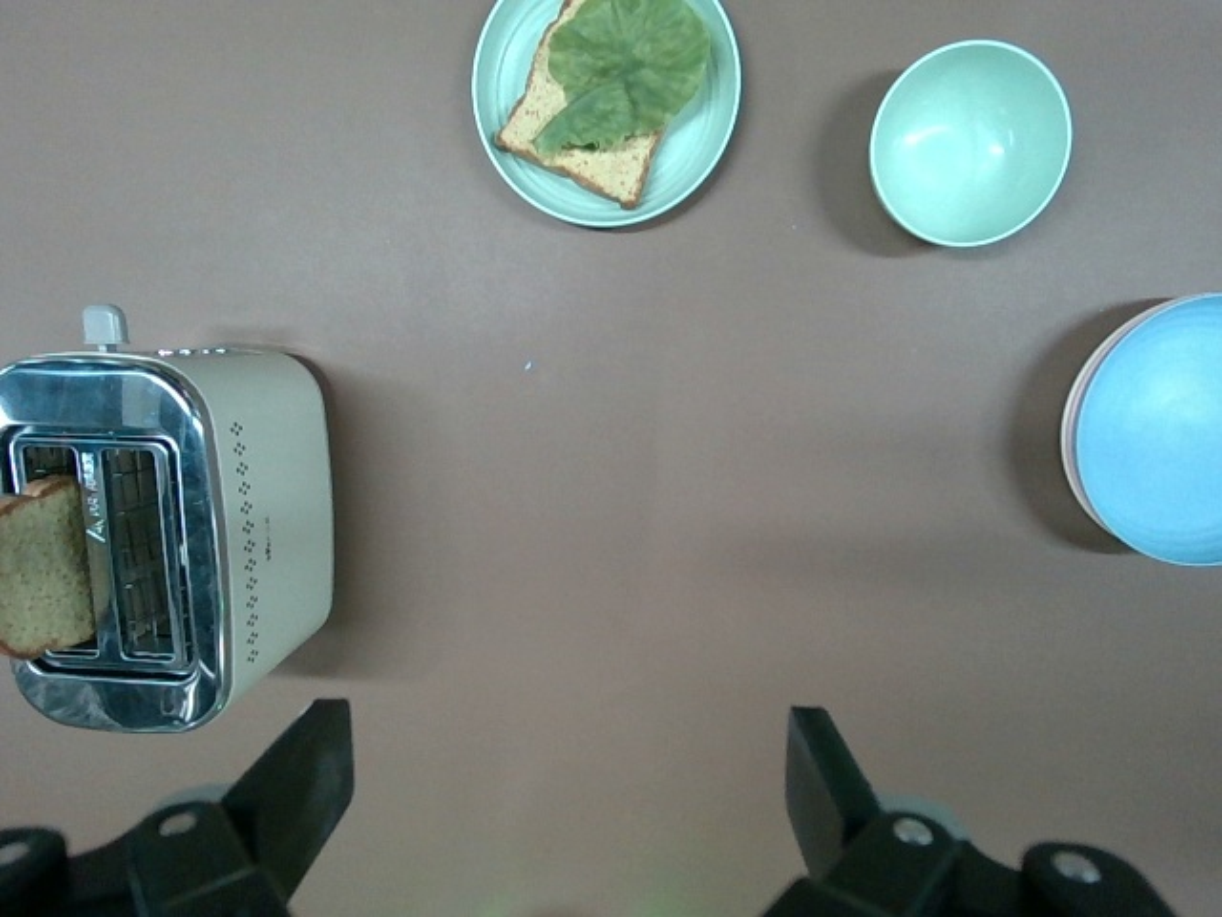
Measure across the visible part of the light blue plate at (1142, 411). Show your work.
Real span ~ 17.6 cm
Opposite edges: (1141, 314), (1141, 553)
Span in pixels = 553 - 314 = 239 px
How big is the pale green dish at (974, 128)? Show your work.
Real span ~ 13.5 cm
Opposite edges: (970, 41), (970, 245)
Span in pixels = 245 - 41 = 204 px
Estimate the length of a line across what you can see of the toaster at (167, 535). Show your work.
Real span ~ 25.0 cm
Opposite edges: (167, 350), (167, 730)
Span in pixels = 730 - 350 = 380 px
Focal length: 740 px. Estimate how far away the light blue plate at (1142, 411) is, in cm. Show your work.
Depth = focal length * real span / span in pixels = 740 * 17.6 / 239 = 54.5 cm
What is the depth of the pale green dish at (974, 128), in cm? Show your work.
Depth = focal length * real span / span in pixels = 740 * 13.5 / 204 = 49.0 cm
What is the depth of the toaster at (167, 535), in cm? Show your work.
Depth = focal length * real span / span in pixels = 740 * 25.0 / 380 = 48.7 cm
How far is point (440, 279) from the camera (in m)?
0.594
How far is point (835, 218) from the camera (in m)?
0.566
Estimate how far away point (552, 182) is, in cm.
56.5
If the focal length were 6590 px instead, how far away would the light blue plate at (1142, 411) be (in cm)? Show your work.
Depth = focal length * real span / span in pixels = 6590 * 17.6 / 239 = 485.3 cm
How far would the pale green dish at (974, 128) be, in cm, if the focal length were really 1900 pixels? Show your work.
Depth = focal length * real span / span in pixels = 1900 * 13.5 / 204 = 125.7 cm
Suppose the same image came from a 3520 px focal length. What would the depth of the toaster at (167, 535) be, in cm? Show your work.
Depth = focal length * real span / span in pixels = 3520 * 25.0 / 380 = 231.6 cm
